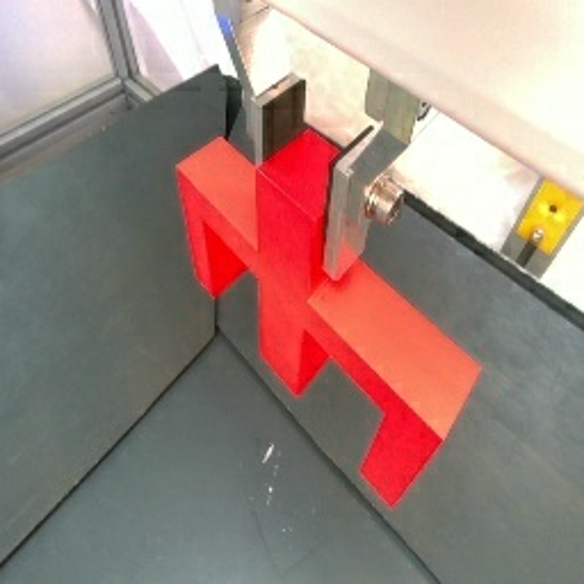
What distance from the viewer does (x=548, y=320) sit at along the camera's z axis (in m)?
0.26

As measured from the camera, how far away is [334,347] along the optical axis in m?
0.15

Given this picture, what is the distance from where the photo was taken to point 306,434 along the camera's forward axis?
0.39 meters

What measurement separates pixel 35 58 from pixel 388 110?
0.78 meters

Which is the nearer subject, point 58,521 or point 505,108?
point 505,108

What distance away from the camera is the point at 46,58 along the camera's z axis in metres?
0.65

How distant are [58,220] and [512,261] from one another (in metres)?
0.39

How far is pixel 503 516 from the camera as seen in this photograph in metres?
0.29

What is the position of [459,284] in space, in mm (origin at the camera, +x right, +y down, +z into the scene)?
(142, -6, 289)

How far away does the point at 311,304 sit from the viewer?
0.15m

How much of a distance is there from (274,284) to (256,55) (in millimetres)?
74

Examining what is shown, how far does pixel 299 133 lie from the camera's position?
153 millimetres

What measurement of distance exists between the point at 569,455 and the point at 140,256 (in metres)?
0.40

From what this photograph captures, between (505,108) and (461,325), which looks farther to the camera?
(461,325)

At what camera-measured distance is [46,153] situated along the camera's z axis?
66.4cm

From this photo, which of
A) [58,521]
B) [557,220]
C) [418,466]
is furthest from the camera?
[58,521]

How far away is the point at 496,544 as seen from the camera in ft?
0.97

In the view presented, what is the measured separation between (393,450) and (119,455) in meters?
0.31

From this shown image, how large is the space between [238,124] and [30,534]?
1.154 feet

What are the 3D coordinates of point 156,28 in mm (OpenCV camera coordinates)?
(-237, -367, 650)

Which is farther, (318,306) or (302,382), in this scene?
(302,382)

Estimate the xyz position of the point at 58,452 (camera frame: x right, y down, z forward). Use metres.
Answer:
(-0.216, 0.113, 0.337)

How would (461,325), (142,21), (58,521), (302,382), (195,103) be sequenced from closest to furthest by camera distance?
(302,382) < (461,325) < (58,521) < (195,103) < (142,21)
